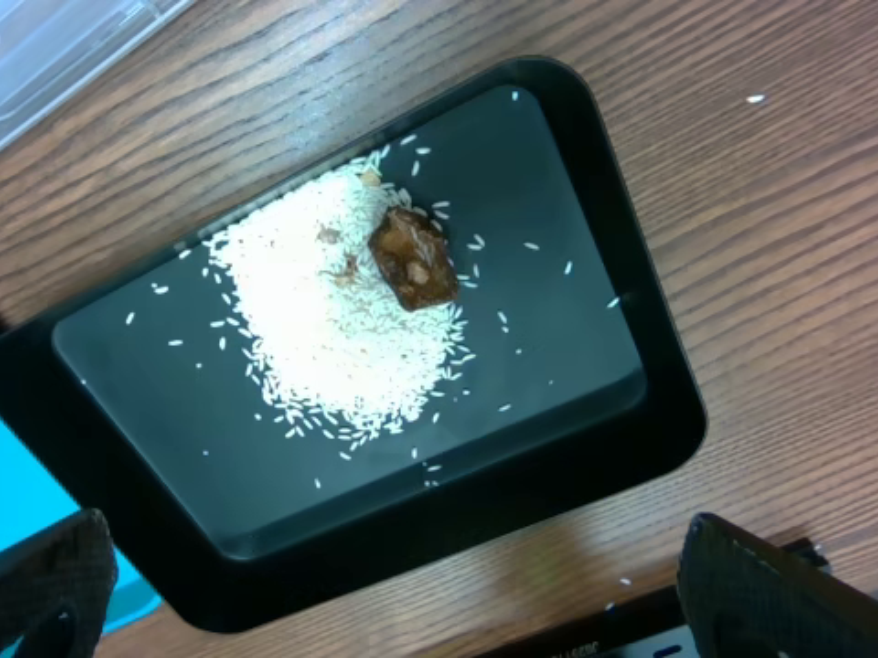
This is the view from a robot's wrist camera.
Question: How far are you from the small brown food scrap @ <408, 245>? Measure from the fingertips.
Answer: 16.1 centimeters.

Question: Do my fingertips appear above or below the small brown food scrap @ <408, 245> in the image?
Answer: Below.

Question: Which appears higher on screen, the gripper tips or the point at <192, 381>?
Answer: The point at <192, 381>.

